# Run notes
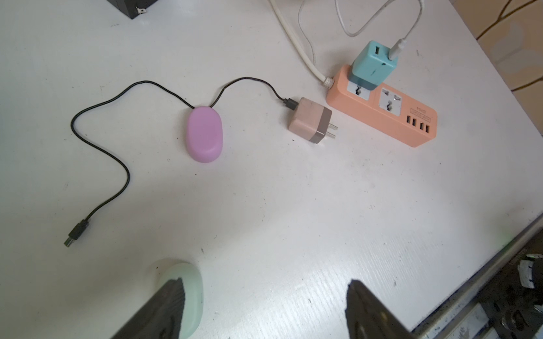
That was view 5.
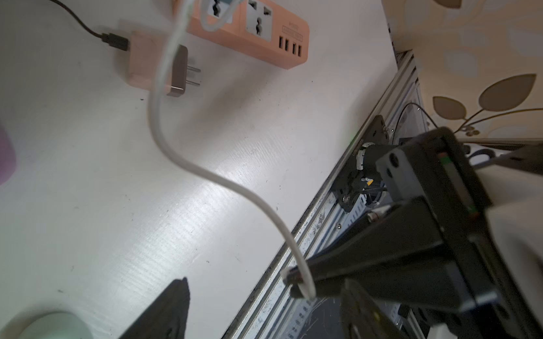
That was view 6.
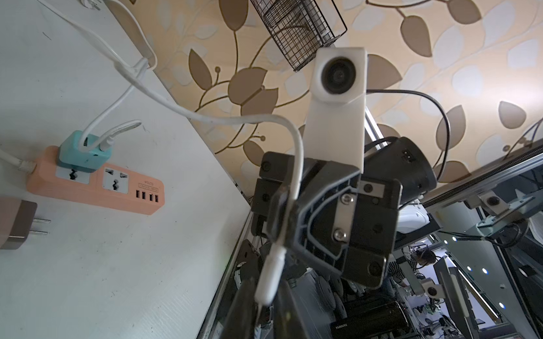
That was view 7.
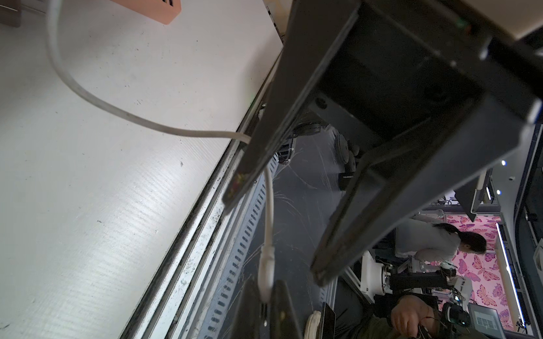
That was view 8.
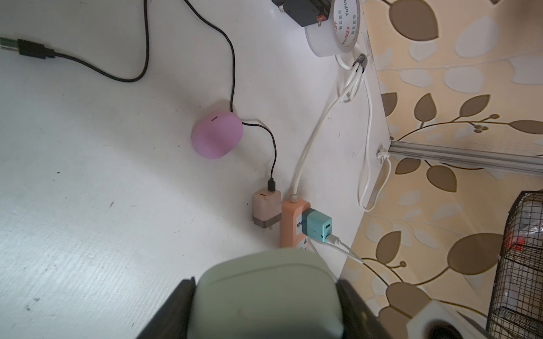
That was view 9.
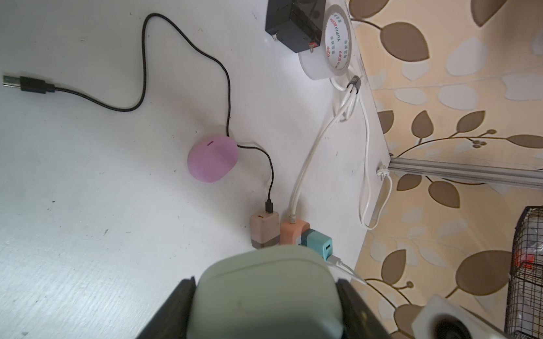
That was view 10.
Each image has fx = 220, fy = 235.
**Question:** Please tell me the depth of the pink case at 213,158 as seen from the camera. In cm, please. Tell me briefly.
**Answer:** Maybe 23.3 cm.

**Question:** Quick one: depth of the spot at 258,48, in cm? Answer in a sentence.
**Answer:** It's roughly 29.4 cm from the lens.

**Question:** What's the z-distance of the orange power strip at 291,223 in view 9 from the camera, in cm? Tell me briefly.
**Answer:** 36.5 cm, roughly.

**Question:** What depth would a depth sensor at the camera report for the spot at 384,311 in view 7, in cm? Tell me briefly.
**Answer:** Roughly 66.6 cm.

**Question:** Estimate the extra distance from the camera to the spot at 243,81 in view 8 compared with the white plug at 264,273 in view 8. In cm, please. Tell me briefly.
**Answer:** Just about 33.9 cm.

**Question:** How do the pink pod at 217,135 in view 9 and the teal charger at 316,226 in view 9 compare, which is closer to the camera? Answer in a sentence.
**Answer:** The nearer one is the pink pod.

